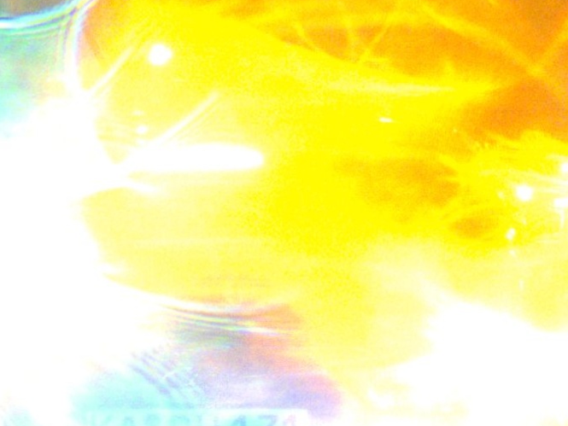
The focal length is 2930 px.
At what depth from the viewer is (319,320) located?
241 inches

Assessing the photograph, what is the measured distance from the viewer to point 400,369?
613cm

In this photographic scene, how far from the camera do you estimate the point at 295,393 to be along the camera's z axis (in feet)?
20.1

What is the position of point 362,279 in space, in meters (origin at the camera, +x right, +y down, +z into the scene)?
(0.17, 0.14, 6.15)

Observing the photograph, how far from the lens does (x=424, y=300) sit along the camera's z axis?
6.16m

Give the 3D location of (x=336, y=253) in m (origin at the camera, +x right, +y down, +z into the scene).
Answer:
(0.11, 0.08, 6.14)

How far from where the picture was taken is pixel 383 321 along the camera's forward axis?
614 cm

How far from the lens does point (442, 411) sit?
241 inches

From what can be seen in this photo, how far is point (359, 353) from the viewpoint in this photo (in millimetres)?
6133

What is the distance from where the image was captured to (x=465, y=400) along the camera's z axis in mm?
6147

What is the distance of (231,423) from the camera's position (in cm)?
616

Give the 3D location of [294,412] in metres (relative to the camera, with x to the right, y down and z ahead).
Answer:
(0.02, 0.42, 6.16)
